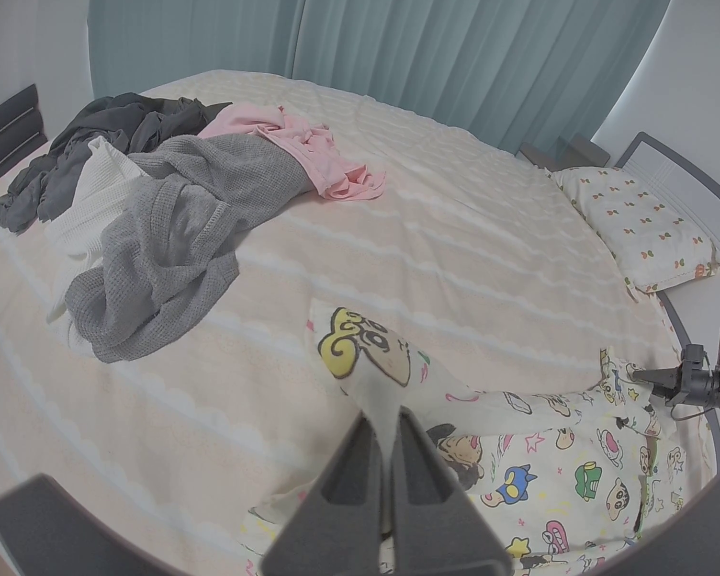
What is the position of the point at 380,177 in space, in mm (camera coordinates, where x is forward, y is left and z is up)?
(401, -33, 189)

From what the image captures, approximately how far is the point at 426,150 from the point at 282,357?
0.616 meters

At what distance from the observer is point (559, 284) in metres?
0.351

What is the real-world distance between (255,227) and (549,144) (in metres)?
1.659

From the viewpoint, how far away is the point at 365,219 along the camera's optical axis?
0.330 meters

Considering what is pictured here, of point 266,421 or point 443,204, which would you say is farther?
point 443,204

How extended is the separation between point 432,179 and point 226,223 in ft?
1.299

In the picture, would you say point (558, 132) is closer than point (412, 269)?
No

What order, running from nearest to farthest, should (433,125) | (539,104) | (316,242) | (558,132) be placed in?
(316,242) < (433,125) < (539,104) < (558,132)

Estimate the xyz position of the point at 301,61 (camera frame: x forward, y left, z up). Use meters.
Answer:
(0.929, 0.313, 1.098)

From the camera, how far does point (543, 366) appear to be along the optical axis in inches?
9.24

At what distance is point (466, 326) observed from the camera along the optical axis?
25.2 centimetres

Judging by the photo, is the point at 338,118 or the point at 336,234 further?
the point at 338,118

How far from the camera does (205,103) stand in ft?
1.697

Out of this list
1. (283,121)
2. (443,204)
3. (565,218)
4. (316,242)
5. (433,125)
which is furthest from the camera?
(433,125)

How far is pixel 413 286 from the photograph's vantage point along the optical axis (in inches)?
10.69

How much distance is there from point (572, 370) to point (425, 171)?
17.65 inches

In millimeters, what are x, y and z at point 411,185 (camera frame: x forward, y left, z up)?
(400, -87, 177)

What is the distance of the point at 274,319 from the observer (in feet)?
0.700

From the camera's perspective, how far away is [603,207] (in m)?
0.582

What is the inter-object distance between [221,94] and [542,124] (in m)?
1.544

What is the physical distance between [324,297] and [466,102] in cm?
134.6

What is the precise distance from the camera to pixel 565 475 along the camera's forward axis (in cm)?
15.4
